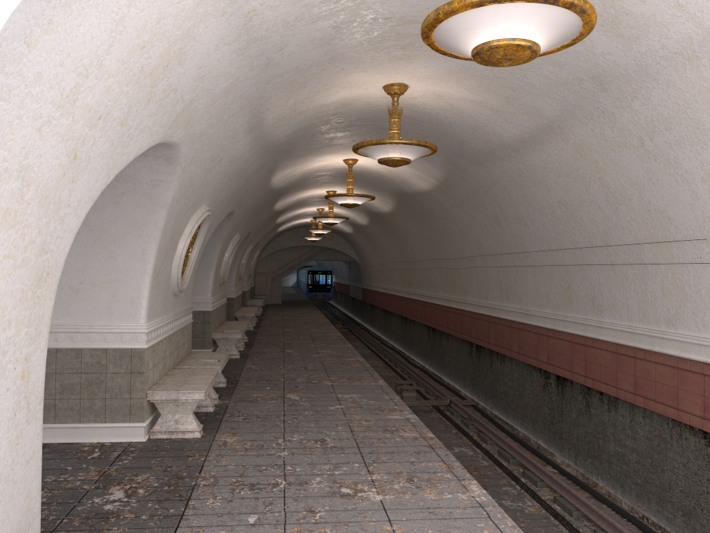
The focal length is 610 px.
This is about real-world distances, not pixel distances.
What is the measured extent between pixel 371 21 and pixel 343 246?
26.2m

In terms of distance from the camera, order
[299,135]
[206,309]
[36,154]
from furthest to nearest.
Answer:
[206,309] > [299,135] > [36,154]

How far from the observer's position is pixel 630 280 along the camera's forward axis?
728 cm

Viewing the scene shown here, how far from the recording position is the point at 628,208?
684cm

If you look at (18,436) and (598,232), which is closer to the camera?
(18,436)

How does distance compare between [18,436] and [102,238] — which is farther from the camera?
[102,238]

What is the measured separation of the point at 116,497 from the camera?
15.9 feet

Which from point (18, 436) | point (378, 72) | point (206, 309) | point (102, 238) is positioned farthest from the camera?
point (206, 309)

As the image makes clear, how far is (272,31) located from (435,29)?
1.51m

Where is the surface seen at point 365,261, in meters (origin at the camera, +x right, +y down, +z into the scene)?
(0.51, -0.25, 29.32)

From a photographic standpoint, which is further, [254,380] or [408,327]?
[408,327]

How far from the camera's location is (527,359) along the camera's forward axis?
1046 cm

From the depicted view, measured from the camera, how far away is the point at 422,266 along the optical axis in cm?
1786

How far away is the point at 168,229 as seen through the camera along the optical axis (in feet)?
21.6

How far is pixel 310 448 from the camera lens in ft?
20.6

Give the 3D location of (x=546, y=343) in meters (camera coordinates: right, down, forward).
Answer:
(3.03, 1.22, 9.72)

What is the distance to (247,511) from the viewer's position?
461 centimetres

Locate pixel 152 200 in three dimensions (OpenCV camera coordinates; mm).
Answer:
(-2000, -653, 6063)

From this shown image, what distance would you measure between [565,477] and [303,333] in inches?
402

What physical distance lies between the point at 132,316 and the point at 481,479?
5400 mm

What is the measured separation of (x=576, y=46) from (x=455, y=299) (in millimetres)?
9858

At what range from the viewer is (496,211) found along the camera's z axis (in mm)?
10481

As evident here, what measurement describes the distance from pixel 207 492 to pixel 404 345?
16728 millimetres
